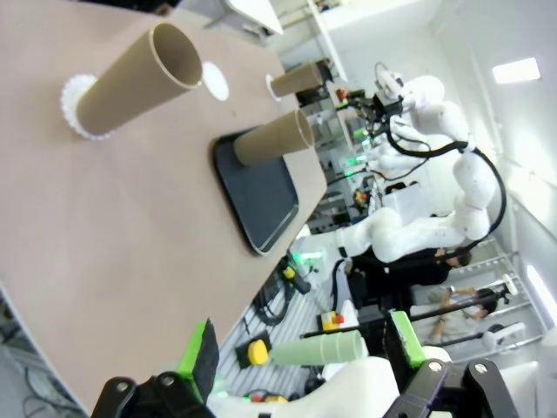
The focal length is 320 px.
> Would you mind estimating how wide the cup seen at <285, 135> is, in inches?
2.9
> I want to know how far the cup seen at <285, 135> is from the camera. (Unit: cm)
61.5
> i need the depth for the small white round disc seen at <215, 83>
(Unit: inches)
26.7
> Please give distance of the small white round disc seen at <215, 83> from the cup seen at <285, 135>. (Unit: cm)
22.4
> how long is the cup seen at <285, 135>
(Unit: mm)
174
